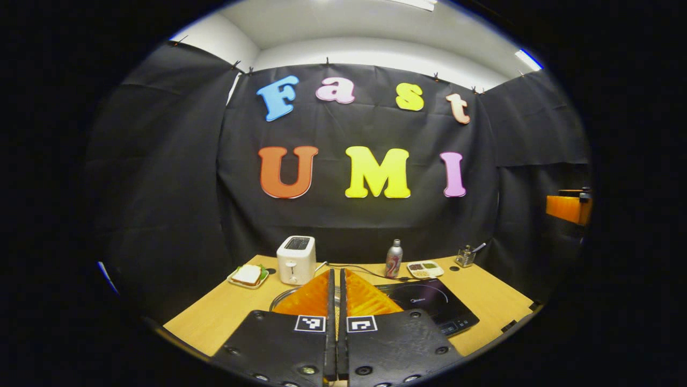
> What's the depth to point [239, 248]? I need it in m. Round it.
0.77 m.
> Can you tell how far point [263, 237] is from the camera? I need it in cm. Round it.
79 cm.
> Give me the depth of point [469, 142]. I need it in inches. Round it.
31 in.
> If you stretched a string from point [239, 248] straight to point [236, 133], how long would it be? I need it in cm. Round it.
73 cm.
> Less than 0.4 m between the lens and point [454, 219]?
Nope.
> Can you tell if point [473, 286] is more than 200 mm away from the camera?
Yep.
